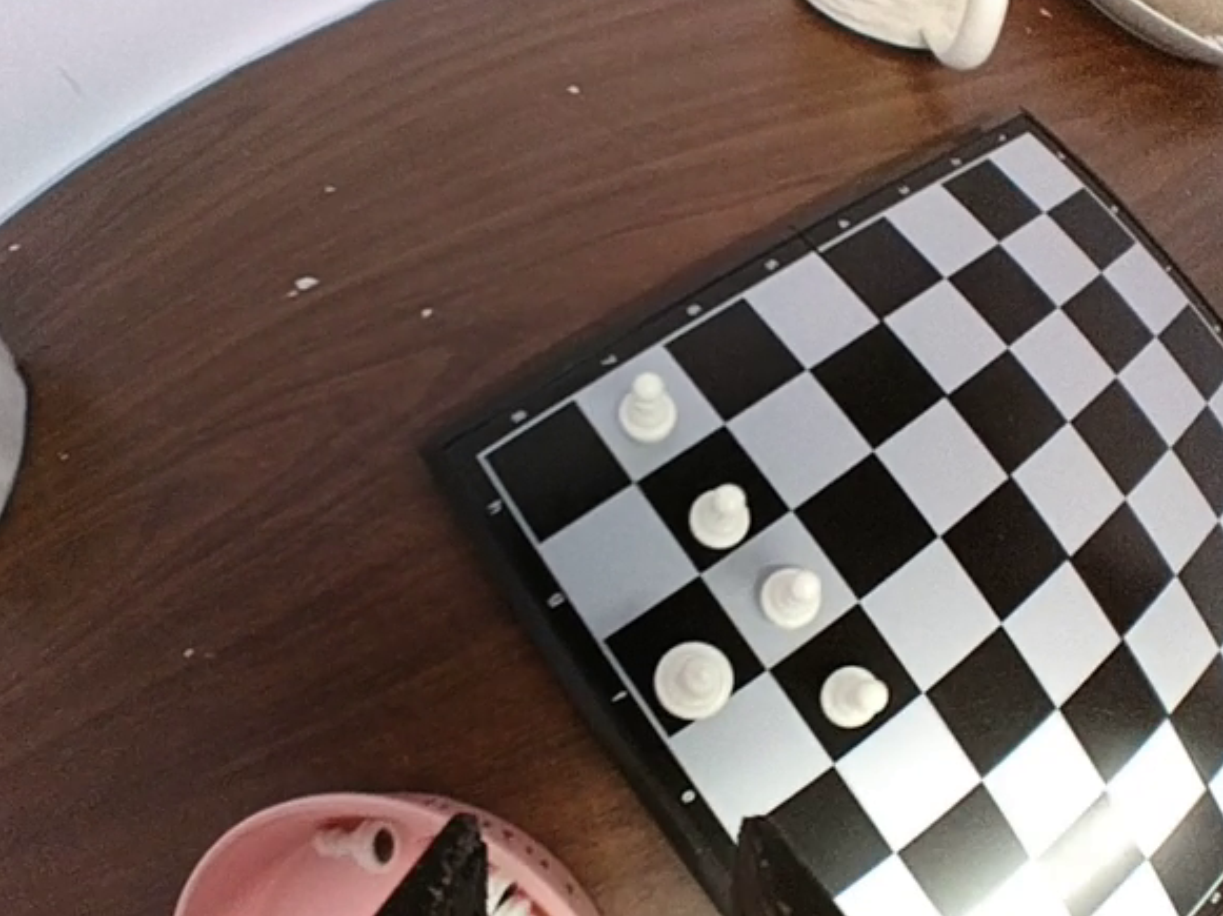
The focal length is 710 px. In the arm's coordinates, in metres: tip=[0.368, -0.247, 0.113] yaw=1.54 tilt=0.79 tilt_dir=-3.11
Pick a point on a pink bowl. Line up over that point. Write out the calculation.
Pink bowl: pixel (264, 902)
Spot straight below the gripper: (631, 800)
Offset right in the picture ≈ -0.109 m
Offset up in the picture ≈ -0.040 m
Picture right, in the arm's axes = (cos(yaw), sin(yaw)) = (cos(1.54), sin(1.54)) = (0.031, 1.000)
Picture up, in the arm's axes = (-sin(yaw), cos(yaw)) = (-1.000, 0.031)
Move = offset right × picture right + offset up × picture up = -0.109 × (0.031, 1.000) + (-0.040) × (-1.000, 0.031) = (0.037, -0.110) m
Target = tip + move = (0.368, -0.247) + (0.037, -0.110) = (0.405, -0.357) m
Length of the move = √(0.037² + (-0.110)²) = 0.116 m
Lined up to begin with (within 0.02 m)? 0.116 ≥ 0.02, so no
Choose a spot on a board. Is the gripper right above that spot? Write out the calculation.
Board: pixel (979, 413)
Spot straight below the gripper: (631, 800)
Offset right in the picture ≈ 0.110 m
Offset up in the picture ≈ 0.108 m
Picture right, in the arm's axes = (cos(yaw), sin(yaw)) = (cos(1.54), sin(1.54)) = (0.031, 1.000)
Picture up, in the arm's axes = (-sin(yaw), cos(yaw)) = (-1.000, 0.031)
Move = offset right × picture right + offset up × picture up = 0.110 × (0.031, 1.000) + 0.108 × (-1.000, 0.031) = (-0.105, 0.113) m
Target = tip + move = (0.368, -0.247) + (-0.105, 0.113) = (0.263, -0.134) m
Length of the move = √((-0.105)² + 0.113²) = 0.154 m
Lined up (within 0.02 m)? 0.154 ≥ 0.02, so no
